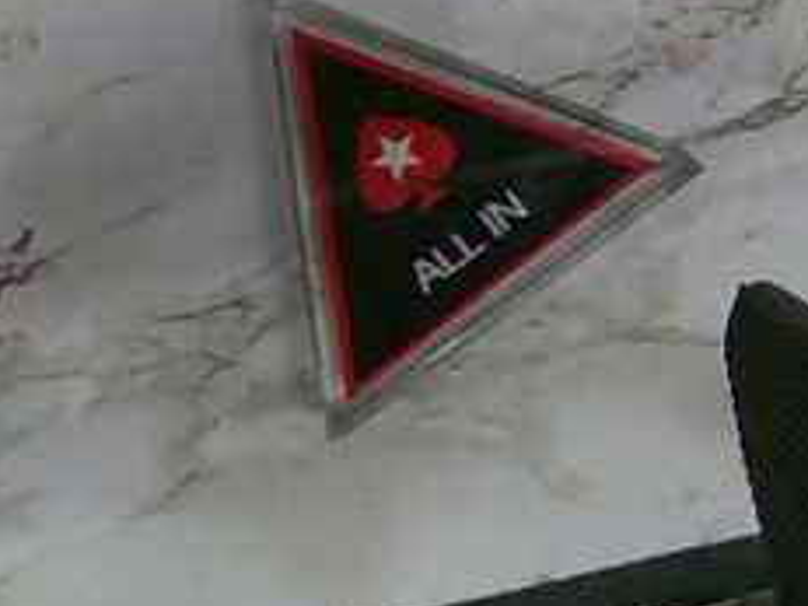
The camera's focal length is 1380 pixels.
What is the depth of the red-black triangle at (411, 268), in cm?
21.5
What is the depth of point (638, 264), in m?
0.22
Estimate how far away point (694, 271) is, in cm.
22.2
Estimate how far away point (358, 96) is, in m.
0.19
